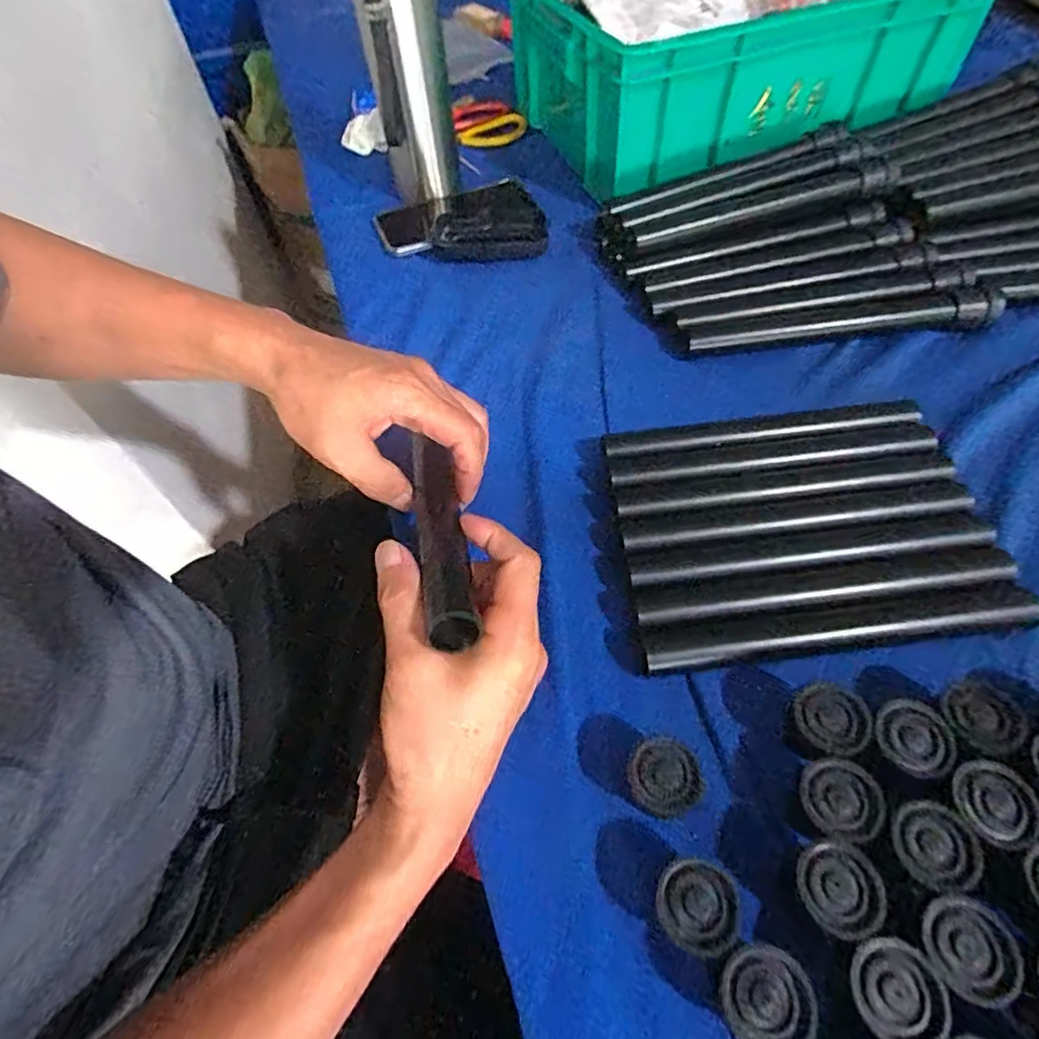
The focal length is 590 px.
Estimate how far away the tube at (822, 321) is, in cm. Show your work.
Edges: (682, 335), (1005, 303)
Physical size: about 26.2 cm
Size in pixels = sqrt((1005 - 682)^2 + (335 - 303)^2) = 325 px
Distance = focal length * physical size / size in pixels = 590 * 26.2 / 325 = 47.6 cm
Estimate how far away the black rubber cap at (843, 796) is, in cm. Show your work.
Edges: (800, 801), (885, 801)
Physical size: about 4.0 cm
Size in pixels = 885 - 800 = 85 px
Distance = focal length * physical size / size in pixels = 590 * 4.0 / 85 = 27.8 cm
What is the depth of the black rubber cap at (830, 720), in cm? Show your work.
Edges: (791, 720), (872, 720)
Physical size: about 4.1 cm
Size in pixels = 872 - 791 = 81 px
Distance = focal length * physical size / size in pixels = 590 * 4.1 / 81 = 29.9 cm
